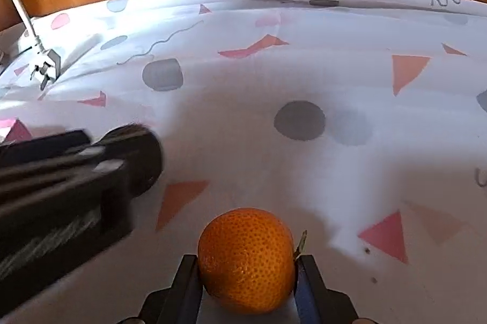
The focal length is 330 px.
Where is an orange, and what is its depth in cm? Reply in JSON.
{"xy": [246, 266], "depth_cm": 10.3}
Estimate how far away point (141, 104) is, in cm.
21.9
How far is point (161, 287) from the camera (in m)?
0.14
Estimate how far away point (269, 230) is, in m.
0.11
